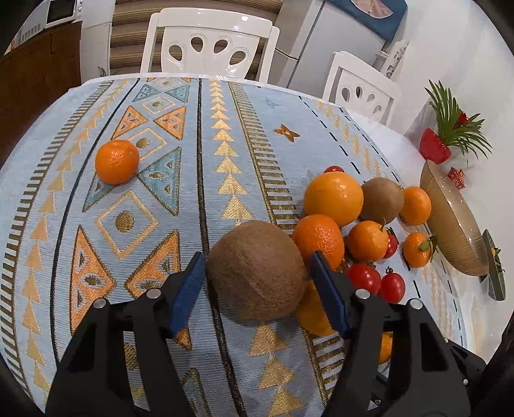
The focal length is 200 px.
gripper aperture needed for the brown kiwi? [cm] Digits only.
=> 5.2
What's the distance from my viewpoint to the brown kiwi? [cm] Digits only.
=> 9.4
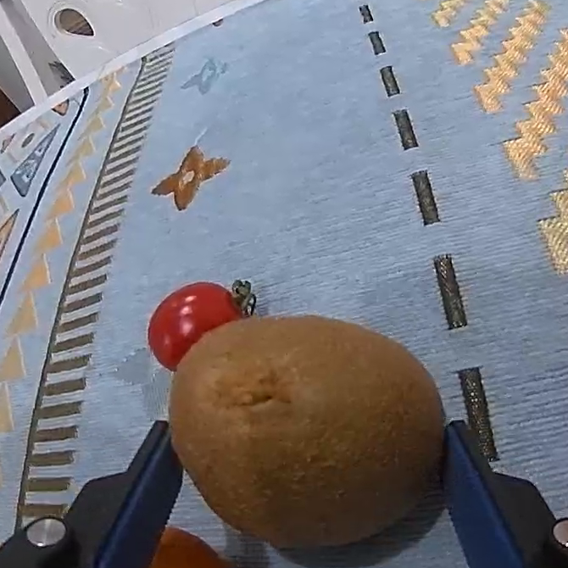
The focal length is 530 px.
gripper aperture needed for the kiwi? [cm] Digits only.
=> 5.6
What's the distance from my viewpoint to the kiwi? [cm] Digits only.
=> 8.9
